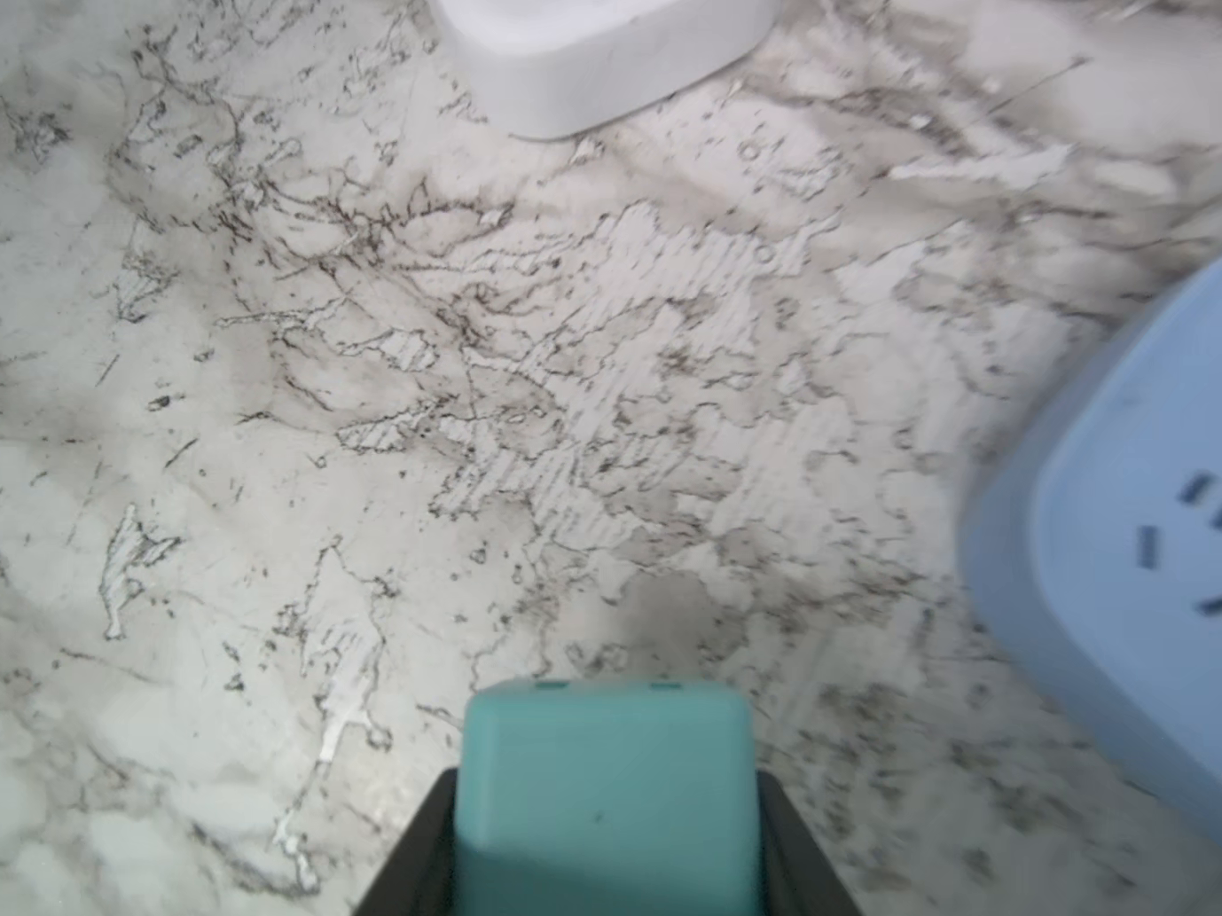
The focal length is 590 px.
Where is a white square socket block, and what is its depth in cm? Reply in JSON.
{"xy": [579, 36], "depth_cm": 15.1}
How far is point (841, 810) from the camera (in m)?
0.129
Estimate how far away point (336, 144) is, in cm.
18.5
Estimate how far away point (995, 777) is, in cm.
12.8
